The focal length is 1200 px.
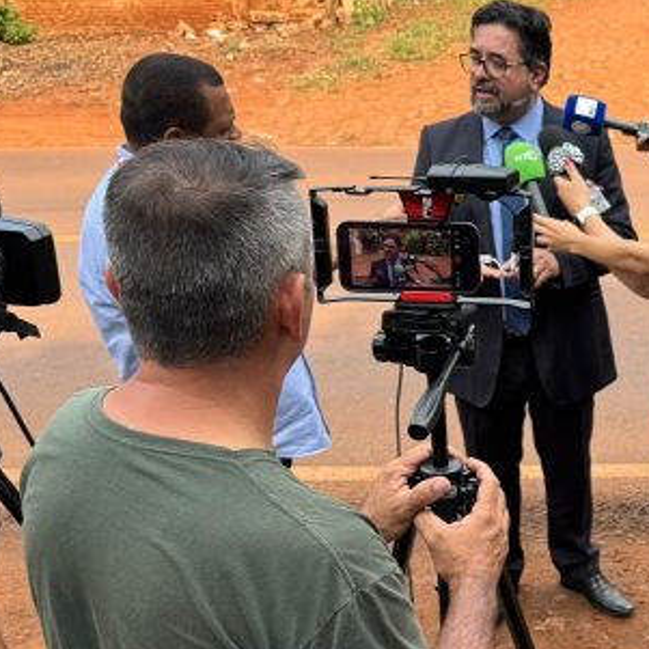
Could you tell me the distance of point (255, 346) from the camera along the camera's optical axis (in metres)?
1.49

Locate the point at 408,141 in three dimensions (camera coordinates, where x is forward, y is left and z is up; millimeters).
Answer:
(12089, -843, 1805)

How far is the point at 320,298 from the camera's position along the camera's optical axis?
219cm

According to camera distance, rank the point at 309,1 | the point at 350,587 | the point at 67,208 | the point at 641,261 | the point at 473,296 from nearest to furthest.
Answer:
the point at 350,587
the point at 473,296
the point at 641,261
the point at 67,208
the point at 309,1

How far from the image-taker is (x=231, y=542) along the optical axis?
1.36 meters

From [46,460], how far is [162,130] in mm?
1726

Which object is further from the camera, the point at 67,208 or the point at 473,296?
the point at 67,208

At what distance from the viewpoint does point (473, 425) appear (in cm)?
383

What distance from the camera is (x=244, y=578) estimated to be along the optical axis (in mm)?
1354

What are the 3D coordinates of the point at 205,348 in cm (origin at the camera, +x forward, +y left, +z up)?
(147, 14, -3)

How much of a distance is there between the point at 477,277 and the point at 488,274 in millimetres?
1067

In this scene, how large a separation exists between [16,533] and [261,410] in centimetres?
367

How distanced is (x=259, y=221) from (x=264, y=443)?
0.89 ft

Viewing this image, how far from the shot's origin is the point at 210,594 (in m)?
1.36

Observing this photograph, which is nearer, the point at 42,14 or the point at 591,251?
the point at 591,251

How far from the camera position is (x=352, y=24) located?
52.7 feet

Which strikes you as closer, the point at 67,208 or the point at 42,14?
the point at 67,208

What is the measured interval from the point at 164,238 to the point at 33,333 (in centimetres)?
123

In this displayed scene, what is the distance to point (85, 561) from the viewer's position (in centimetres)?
146

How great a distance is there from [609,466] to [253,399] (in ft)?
12.2

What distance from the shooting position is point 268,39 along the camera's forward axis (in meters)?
15.7

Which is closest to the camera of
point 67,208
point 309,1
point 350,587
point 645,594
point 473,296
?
point 350,587

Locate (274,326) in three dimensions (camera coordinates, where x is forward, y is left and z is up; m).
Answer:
(1.50, 0.06, 0.00)
